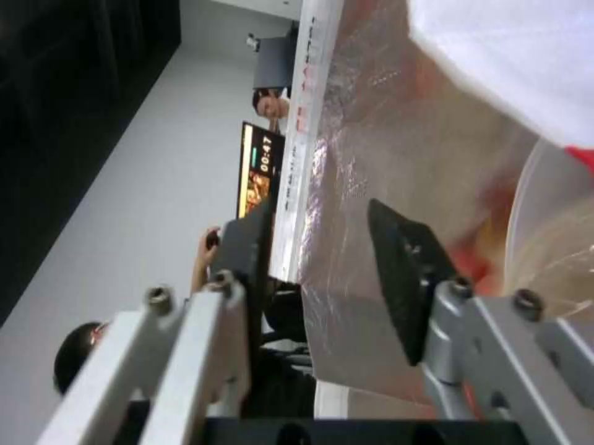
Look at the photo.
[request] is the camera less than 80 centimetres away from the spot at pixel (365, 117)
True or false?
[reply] True
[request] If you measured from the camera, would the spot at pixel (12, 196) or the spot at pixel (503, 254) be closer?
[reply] The spot at pixel (503, 254)
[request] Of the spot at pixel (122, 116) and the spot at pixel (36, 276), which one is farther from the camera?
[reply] The spot at pixel (122, 116)
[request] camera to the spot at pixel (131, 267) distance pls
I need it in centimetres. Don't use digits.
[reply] Two hundred ninety-eight centimetres
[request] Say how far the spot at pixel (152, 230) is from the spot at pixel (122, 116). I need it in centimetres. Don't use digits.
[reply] One hundred fifty-two centimetres
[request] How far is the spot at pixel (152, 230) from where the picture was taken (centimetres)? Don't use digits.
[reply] Three hundred twenty-one centimetres
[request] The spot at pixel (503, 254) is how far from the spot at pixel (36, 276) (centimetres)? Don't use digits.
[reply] Three hundred sixty-six centimetres
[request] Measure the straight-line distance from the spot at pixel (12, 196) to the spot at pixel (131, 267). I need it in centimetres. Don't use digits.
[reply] One hundred ten centimetres
